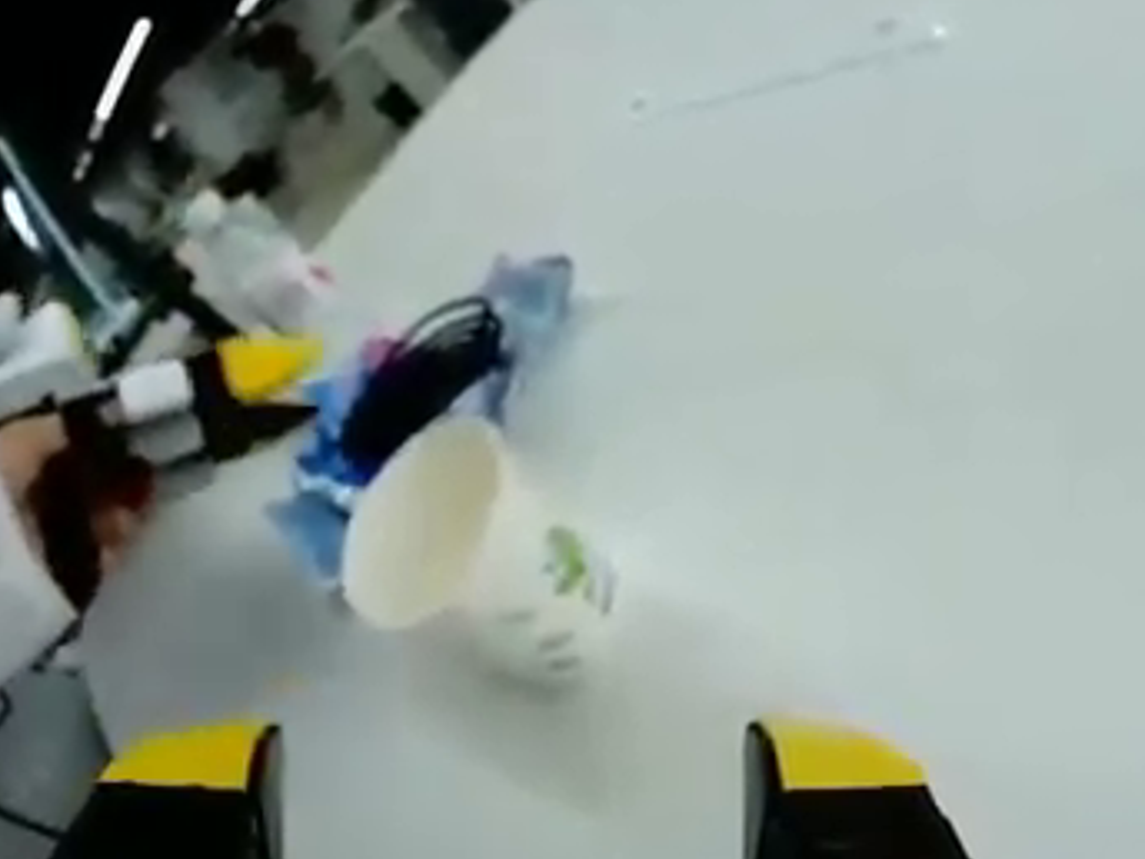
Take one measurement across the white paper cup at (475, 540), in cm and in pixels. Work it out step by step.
Physical size ≈ 9.0 cm
Endpoints: (362, 499), (618, 593)
Size in the image = sqrt((618 - 362)^2 + (593 - 499)^2) = 273 px
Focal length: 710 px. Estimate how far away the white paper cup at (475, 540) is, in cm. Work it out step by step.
Distance from the camera = focal length * physical size / size in the image = 710 * 9.0 / 273 = 23.4 cm
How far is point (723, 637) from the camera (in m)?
0.205
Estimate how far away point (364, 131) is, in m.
4.700
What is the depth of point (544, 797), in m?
0.208
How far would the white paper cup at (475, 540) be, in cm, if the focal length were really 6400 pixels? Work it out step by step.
Distance from the camera = focal length * physical size / size in the image = 6400 * 9.0 / 273 = 211.0 cm
